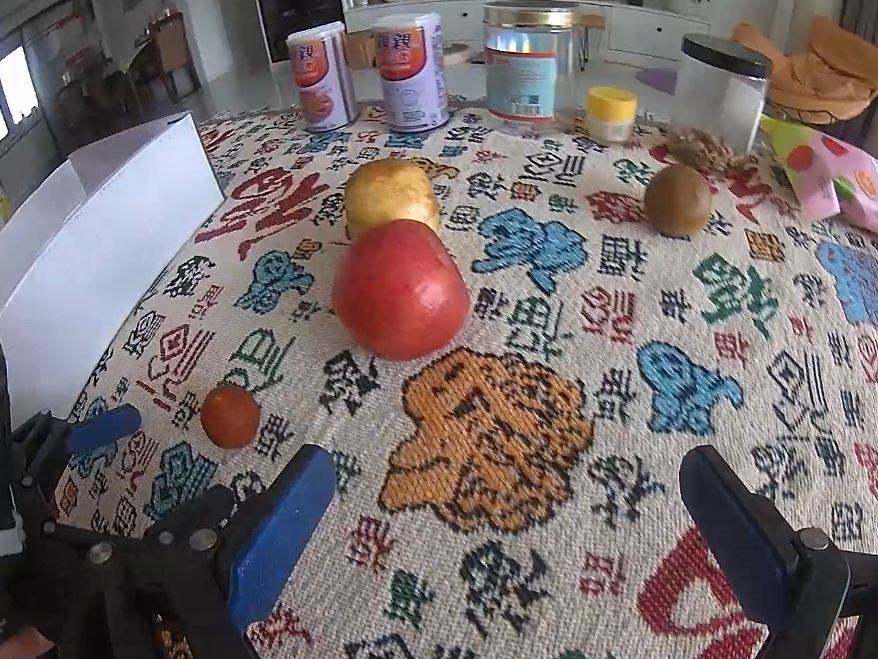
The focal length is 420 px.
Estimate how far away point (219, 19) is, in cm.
257.9
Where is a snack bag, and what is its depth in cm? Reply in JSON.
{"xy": [834, 179], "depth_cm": 26.0}
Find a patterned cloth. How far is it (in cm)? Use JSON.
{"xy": [506, 572], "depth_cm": 14.7}
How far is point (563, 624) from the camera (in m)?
0.13
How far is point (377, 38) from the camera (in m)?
0.31
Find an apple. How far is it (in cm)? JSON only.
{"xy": [399, 291], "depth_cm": 17.4}
